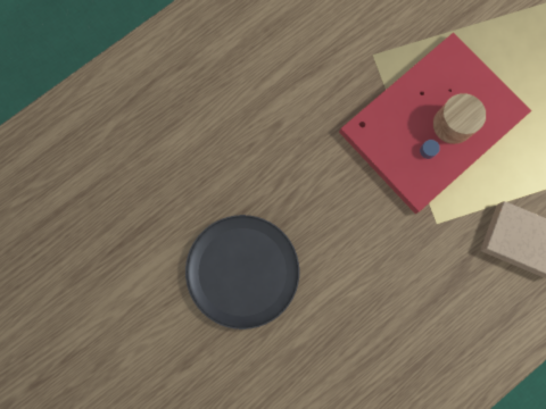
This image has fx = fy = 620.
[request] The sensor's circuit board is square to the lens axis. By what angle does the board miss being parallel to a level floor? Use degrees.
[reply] 11
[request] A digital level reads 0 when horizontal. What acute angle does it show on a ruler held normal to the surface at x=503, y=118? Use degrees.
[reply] 90
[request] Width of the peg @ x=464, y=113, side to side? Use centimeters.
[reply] 4.9
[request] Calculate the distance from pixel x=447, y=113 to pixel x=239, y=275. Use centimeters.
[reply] 30.8
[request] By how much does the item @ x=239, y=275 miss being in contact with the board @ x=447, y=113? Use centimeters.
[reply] 13.7
